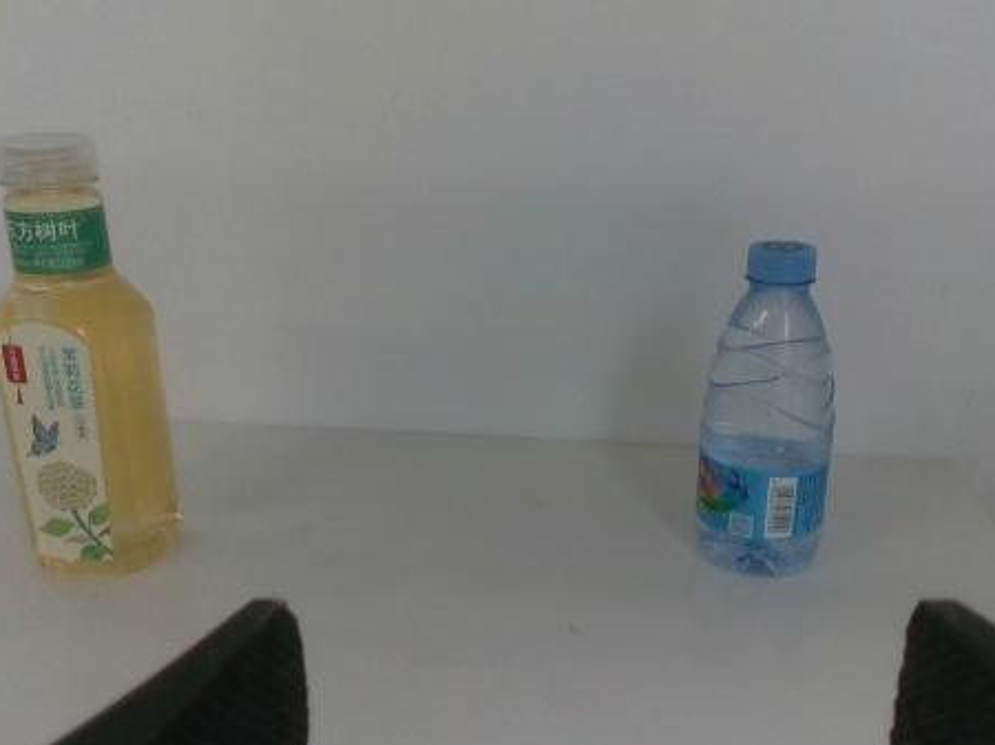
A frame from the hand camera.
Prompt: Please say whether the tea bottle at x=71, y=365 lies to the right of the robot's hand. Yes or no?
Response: no

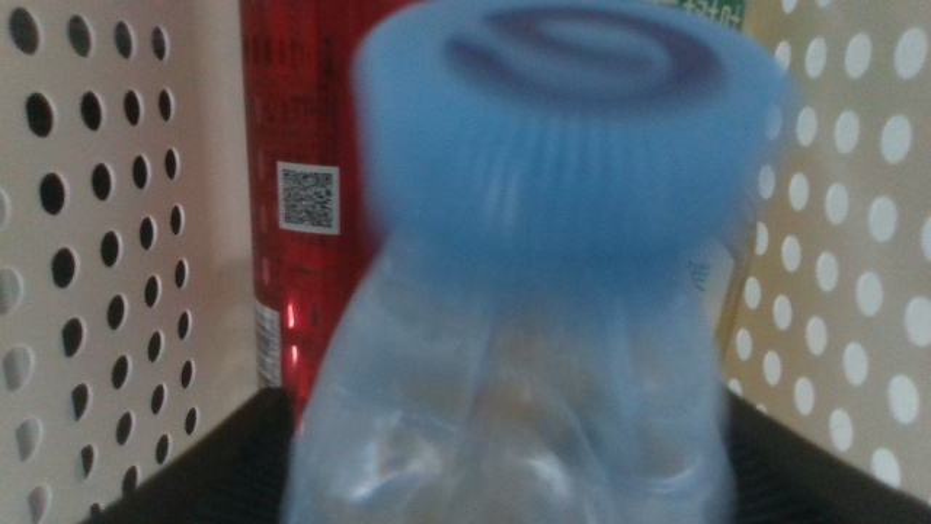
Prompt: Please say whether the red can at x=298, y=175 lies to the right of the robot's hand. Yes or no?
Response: no

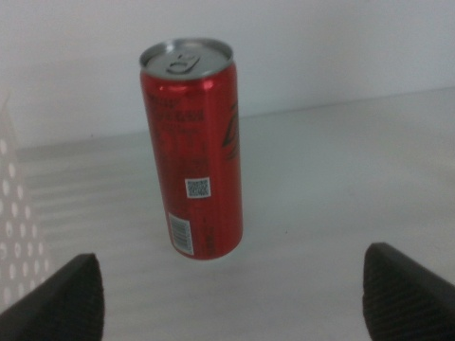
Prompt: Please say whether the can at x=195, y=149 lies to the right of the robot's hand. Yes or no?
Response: no

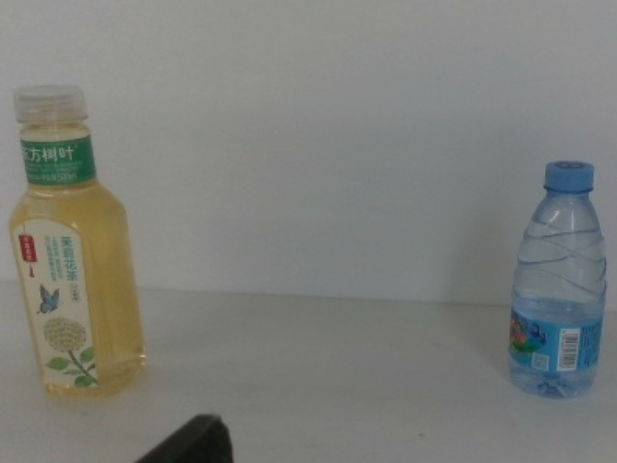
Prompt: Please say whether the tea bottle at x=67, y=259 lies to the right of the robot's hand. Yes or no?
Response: no

